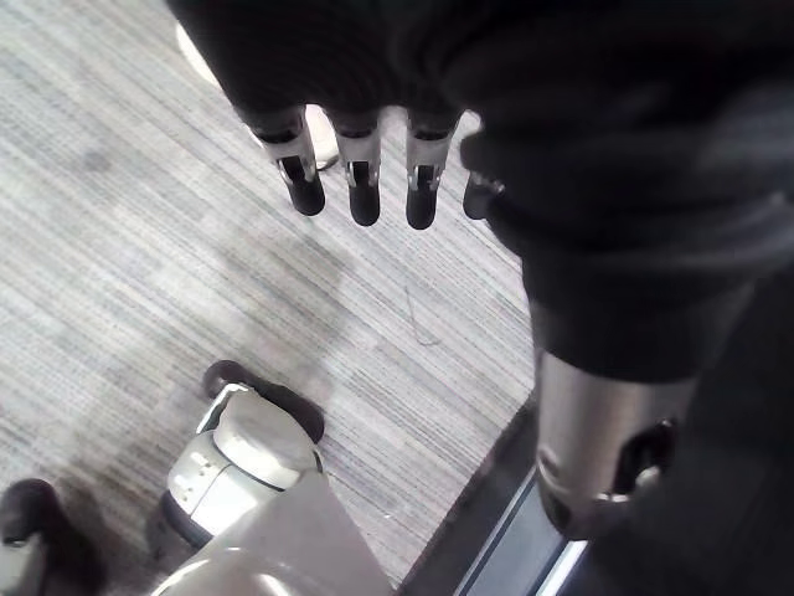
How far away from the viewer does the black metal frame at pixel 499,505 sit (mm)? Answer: Around 493 mm.
